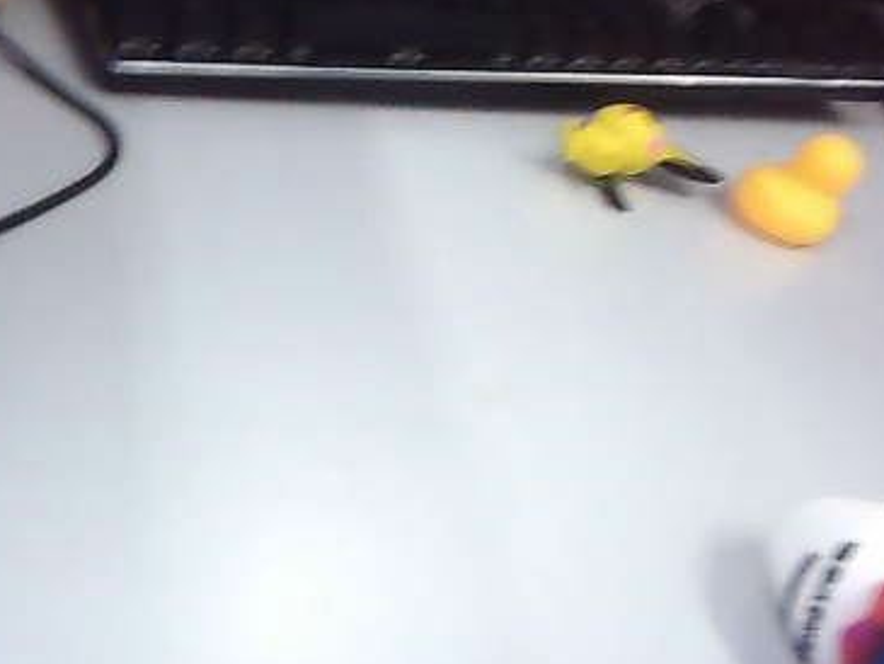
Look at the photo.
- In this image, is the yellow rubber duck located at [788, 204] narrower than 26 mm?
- Nope
